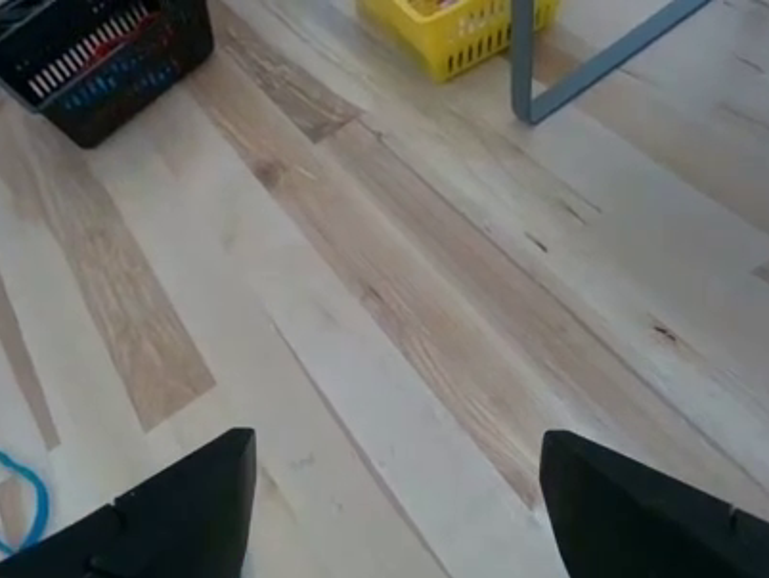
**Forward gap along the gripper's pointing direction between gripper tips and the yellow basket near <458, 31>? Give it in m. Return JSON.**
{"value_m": 0.316}

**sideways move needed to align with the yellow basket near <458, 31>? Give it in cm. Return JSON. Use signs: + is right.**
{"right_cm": 5.8}

